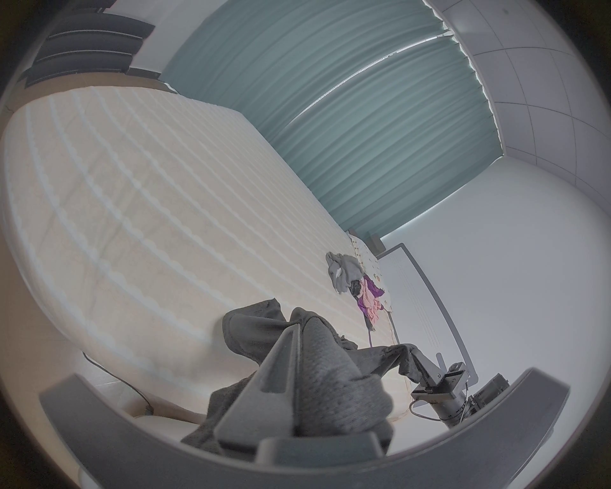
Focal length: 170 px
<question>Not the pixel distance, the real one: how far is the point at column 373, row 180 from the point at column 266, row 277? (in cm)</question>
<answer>The point at column 373, row 180 and the point at column 266, row 277 are 167.4cm apart.</answer>
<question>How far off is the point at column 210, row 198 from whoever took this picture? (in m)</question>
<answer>The estimated depth of the point at column 210, row 198 from the camera is 0.374m.</answer>
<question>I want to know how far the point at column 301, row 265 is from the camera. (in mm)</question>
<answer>From the viewpoint of this photo, the point at column 301, row 265 is 571mm away.</answer>
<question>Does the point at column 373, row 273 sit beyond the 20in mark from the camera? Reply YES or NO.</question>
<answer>YES.</answer>
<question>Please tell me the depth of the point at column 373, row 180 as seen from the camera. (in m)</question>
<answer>From the lens, the point at column 373, row 180 is about 1.631m away.</answer>
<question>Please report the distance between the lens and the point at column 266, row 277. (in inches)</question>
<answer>From the viewpoint of this photo, the point at column 266, row 277 is 15.7in away.</answer>
